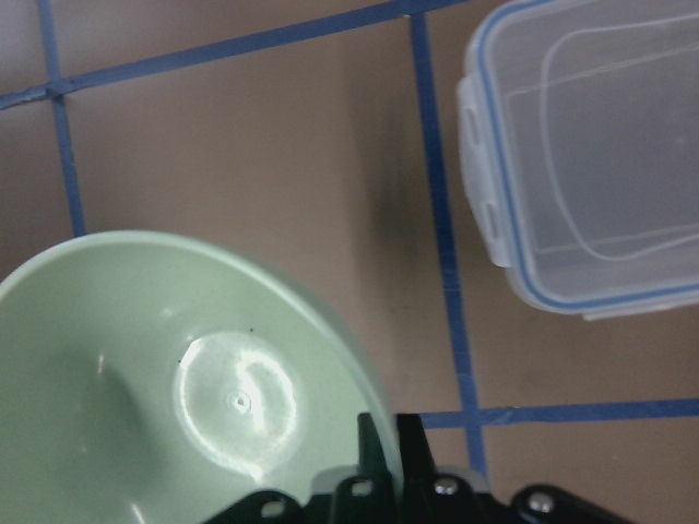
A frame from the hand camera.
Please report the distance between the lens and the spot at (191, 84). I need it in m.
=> 0.321 m.
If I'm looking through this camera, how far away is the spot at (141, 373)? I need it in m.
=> 0.190 m.
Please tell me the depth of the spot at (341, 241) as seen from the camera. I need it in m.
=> 0.309 m.
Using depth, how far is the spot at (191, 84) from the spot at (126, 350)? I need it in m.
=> 0.200 m.
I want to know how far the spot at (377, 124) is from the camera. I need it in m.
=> 0.297 m.
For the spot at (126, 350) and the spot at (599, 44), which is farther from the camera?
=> The spot at (599, 44).
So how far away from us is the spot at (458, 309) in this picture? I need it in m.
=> 0.297 m.
